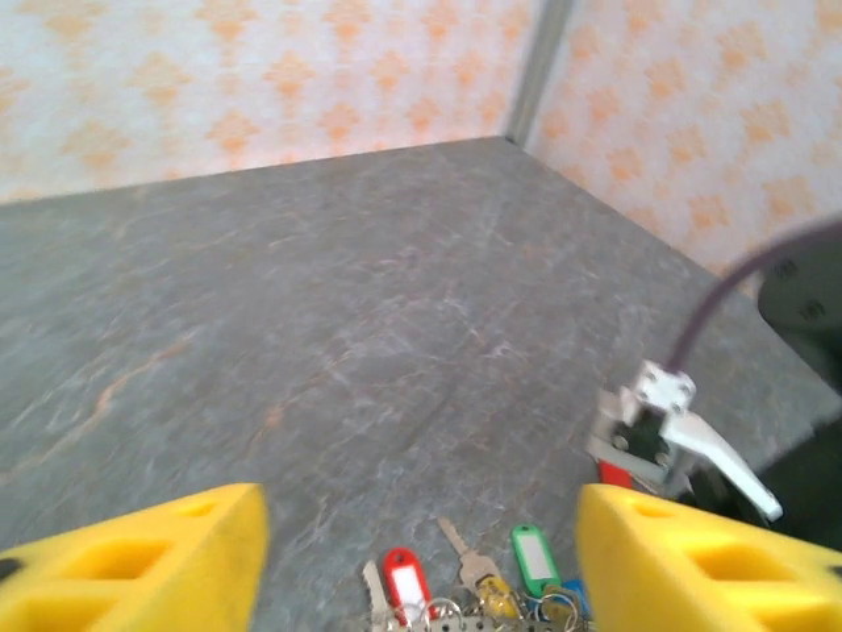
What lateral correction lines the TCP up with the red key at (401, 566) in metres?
0.011 m left
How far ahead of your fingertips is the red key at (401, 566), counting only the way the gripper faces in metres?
0.139 m
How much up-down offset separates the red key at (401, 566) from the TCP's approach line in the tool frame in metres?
0.191 m down
